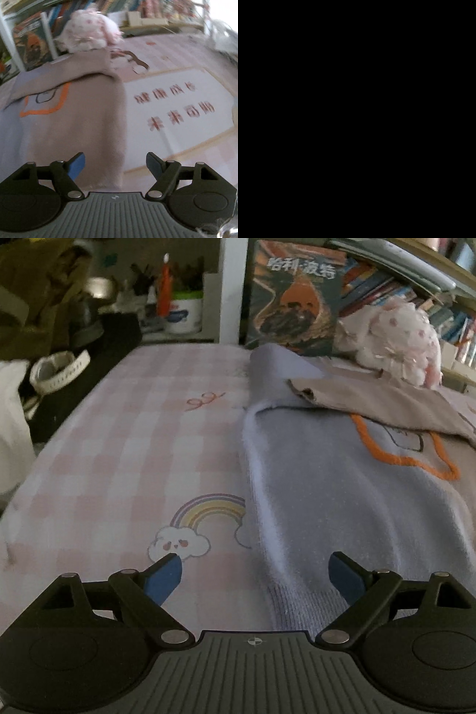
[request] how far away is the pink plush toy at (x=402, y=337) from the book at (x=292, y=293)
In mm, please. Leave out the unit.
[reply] 225
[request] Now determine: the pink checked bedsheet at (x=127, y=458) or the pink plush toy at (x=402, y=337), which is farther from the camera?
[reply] pink plush toy
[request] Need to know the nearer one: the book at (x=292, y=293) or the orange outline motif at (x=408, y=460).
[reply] orange outline motif
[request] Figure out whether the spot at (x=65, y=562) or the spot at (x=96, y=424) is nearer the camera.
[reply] spot at (x=65, y=562)
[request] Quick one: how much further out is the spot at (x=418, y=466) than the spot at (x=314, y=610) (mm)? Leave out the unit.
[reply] 92
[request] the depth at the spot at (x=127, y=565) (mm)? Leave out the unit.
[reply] 163
